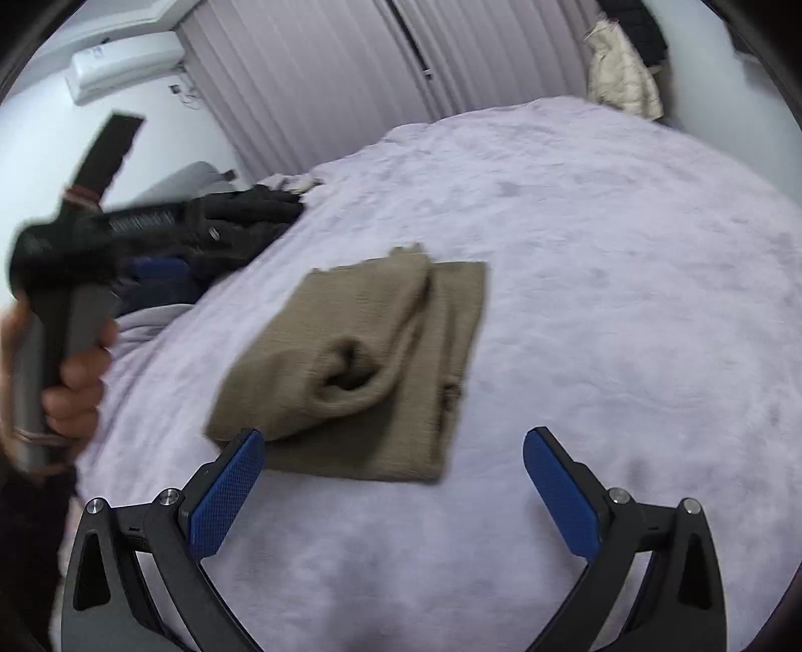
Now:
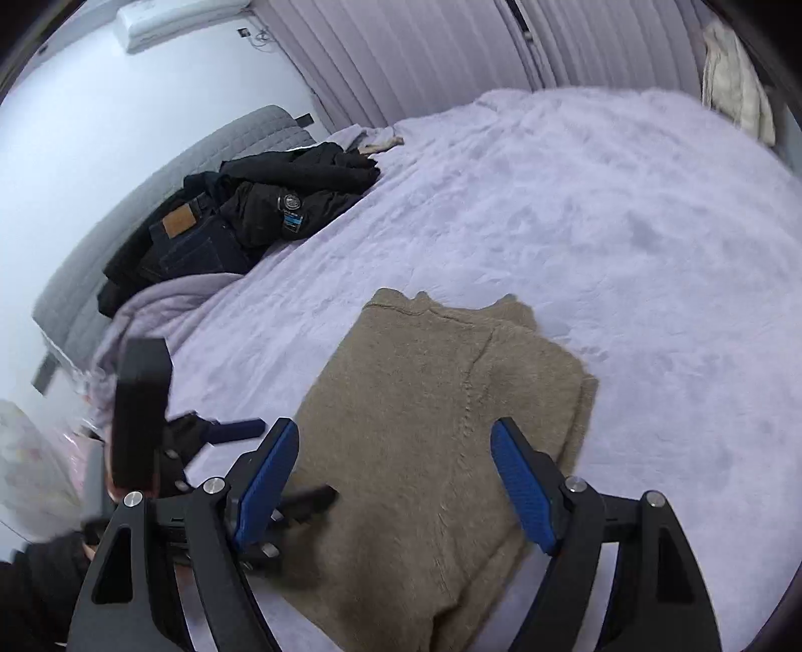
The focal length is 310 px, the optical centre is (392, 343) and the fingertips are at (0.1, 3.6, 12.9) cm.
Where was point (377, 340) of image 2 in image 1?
[313, 292]
